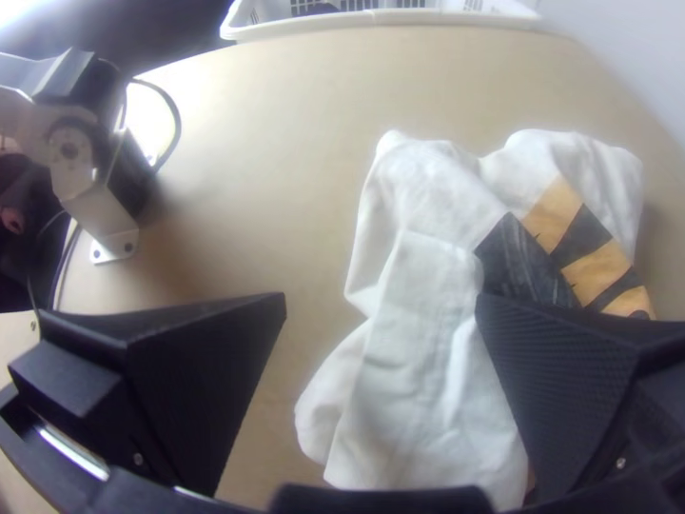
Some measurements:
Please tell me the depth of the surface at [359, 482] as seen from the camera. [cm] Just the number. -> 10.6
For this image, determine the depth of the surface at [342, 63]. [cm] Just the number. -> 32.7
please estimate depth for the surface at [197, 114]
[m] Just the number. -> 0.301
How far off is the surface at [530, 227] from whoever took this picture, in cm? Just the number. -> 17.5
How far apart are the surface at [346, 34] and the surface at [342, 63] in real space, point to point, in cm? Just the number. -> 8.4
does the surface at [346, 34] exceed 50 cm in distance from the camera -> No.
